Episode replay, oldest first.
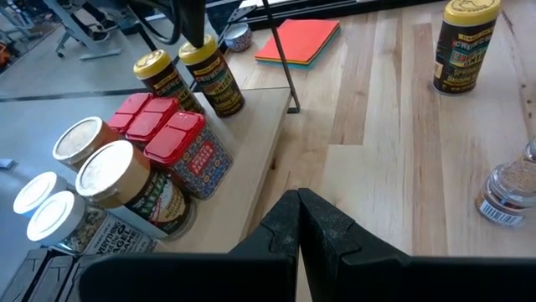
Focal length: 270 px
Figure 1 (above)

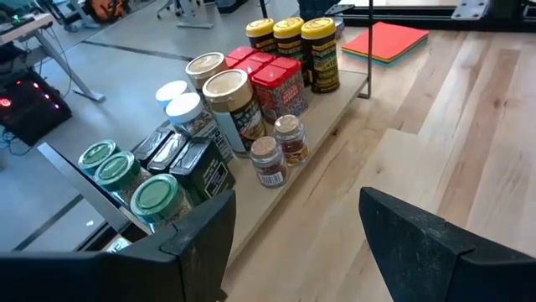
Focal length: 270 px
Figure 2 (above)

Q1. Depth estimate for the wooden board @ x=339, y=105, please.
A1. 42.2 centimeters

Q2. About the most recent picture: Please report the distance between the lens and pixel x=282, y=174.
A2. 33.4 centimeters

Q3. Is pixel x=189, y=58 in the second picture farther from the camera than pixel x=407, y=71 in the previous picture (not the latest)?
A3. Yep

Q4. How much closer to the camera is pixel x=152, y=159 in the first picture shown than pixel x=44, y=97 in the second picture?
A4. 218.0 centimeters

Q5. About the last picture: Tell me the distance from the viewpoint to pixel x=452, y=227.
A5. 6.9 centimeters

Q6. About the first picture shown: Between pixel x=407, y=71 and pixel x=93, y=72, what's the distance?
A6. 353.5 centimeters

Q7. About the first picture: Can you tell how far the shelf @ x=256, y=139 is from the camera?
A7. 35.4 centimeters

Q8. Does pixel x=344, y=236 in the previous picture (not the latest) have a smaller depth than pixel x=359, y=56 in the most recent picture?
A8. Yep

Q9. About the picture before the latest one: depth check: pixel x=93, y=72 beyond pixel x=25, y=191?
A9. Yep

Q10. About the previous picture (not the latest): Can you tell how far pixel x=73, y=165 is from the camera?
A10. 26.8 centimeters

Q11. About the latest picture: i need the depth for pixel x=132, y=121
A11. 232.2 centimeters

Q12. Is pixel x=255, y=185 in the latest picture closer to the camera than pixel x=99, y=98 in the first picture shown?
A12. Yep

